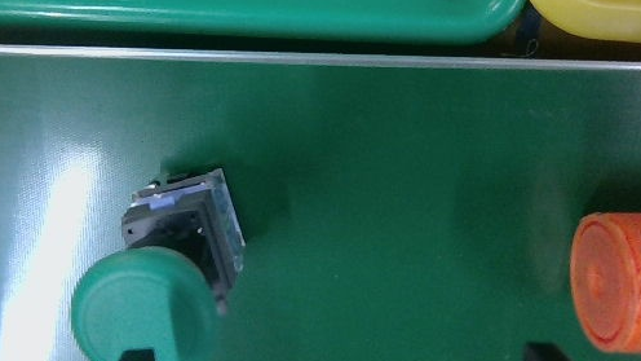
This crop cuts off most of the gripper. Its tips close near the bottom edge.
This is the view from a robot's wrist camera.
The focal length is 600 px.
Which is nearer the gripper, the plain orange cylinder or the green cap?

The answer is the green cap.

